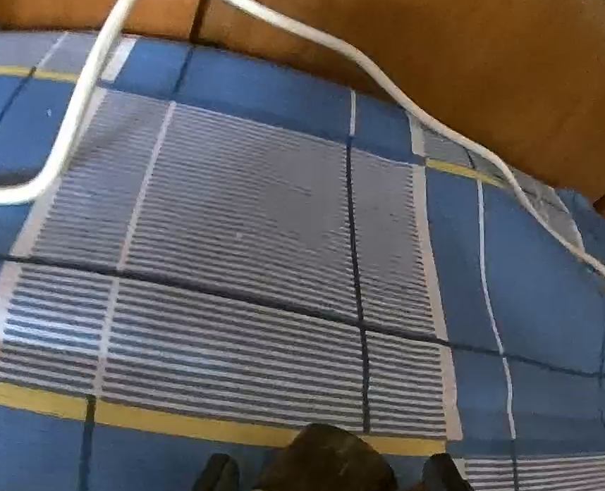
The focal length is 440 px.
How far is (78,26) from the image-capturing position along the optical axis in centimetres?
22.1

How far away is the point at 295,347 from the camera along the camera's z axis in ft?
0.474

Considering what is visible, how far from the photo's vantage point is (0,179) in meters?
0.137

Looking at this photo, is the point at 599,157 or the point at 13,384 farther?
the point at 599,157

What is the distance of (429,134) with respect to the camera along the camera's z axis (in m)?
0.242

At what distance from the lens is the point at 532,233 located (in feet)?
0.753

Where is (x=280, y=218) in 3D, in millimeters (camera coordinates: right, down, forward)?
(-9, -11, 177)

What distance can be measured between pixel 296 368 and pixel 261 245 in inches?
1.96

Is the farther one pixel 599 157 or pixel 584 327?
pixel 599 157

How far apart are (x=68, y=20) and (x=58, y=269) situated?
0.189 metres

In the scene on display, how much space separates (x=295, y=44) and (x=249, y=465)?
0.233 m

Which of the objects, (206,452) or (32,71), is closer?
(206,452)

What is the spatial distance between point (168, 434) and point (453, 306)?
135 millimetres

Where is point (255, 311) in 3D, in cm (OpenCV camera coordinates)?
(-1.6, 2.2, 14.7)

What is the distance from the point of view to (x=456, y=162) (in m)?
0.237

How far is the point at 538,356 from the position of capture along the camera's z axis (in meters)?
0.194

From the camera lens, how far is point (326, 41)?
19.8 cm
